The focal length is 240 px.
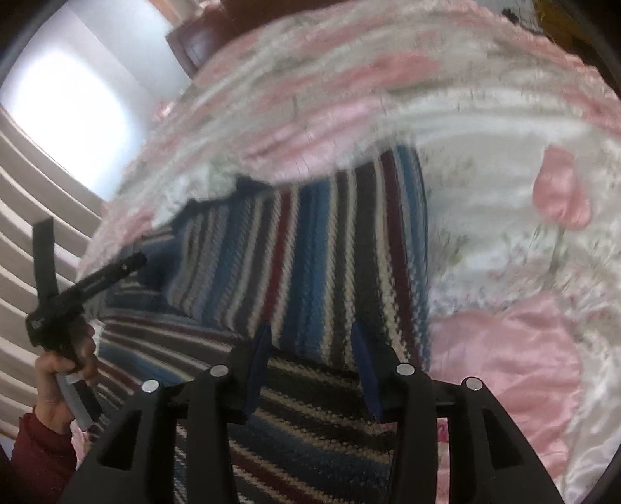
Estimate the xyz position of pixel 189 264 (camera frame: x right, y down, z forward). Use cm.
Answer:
(-15.6, 0.0, 27.9)

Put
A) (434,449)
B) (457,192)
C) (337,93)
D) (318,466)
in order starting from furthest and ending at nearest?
(337,93)
(457,192)
(318,466)
(434,449)

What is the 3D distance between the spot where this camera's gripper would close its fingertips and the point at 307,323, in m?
0.04

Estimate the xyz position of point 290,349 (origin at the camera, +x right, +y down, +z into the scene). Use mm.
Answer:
(-14, 61, 163)

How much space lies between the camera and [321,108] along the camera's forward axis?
0.31 m

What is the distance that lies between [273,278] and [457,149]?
0.20m

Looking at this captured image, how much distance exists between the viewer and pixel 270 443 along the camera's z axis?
0.13 metres

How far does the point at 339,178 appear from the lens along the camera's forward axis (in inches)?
8.11

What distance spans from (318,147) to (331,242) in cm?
15.1

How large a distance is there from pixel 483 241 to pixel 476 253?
0.01 meters

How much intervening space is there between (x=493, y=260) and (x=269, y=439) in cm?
19.6

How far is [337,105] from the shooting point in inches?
11.55

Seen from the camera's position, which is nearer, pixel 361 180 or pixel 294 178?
pixel 361 180

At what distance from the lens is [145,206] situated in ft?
1.52

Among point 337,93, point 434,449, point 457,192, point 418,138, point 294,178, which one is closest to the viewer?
point 434,449

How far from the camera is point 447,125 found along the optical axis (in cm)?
18.2

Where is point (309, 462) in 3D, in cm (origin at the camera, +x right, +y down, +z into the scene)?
(-0.1, 12.9, 11.5)

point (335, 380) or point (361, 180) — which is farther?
point (361, 180)

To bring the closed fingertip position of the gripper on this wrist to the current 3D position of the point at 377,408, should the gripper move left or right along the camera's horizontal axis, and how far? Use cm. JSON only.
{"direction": "right", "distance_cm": 2.1}

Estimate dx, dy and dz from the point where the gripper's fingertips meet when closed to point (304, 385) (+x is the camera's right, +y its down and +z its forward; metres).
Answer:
(-0.005, 0.046, 0.018)

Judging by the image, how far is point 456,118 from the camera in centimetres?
17.8

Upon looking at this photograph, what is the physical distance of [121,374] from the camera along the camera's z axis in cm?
24.3

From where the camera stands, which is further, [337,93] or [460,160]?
[337,93]

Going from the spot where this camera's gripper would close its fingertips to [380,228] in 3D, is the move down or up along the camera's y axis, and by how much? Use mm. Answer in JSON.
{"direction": "up", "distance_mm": 60}

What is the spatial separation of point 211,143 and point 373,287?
1.639 ft

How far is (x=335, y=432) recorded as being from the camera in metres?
0.12

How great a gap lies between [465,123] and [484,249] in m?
0.14
